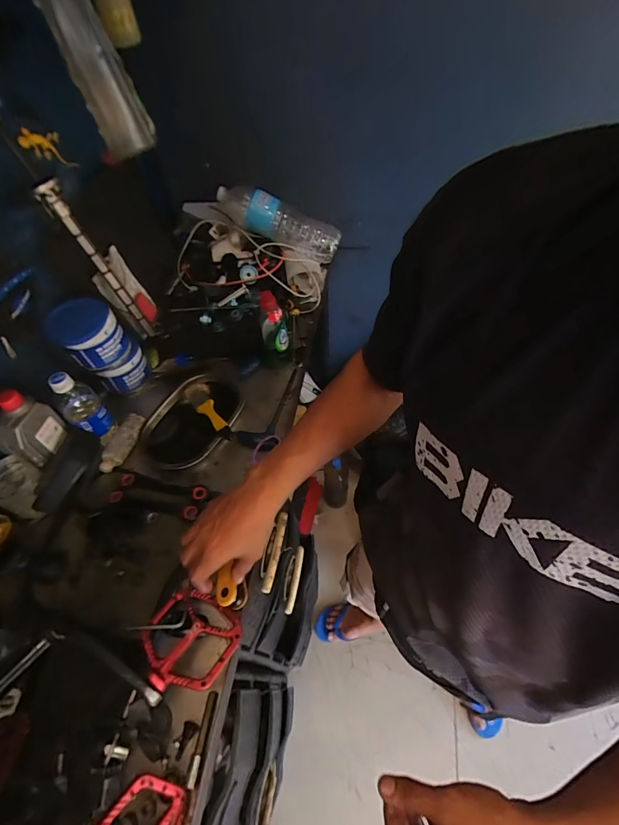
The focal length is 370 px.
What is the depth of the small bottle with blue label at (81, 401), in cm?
63.4
